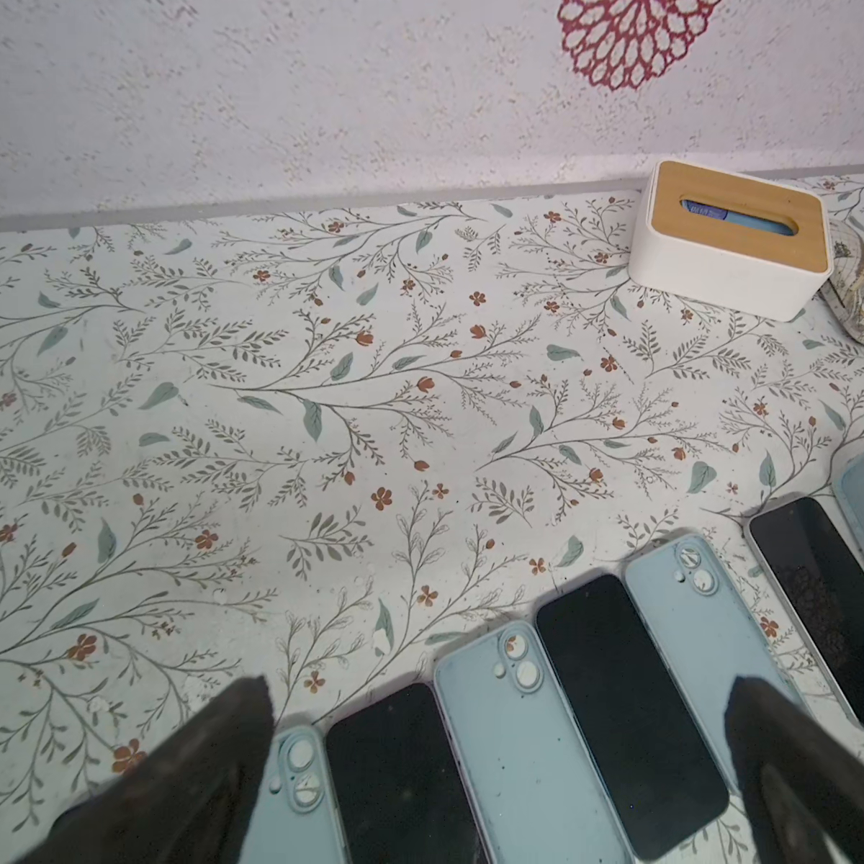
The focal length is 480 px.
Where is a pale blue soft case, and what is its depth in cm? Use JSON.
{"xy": [547, 820], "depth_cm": 29.2}
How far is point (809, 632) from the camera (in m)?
0.353
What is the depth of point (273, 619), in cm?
33.4
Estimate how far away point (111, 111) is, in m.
0.456
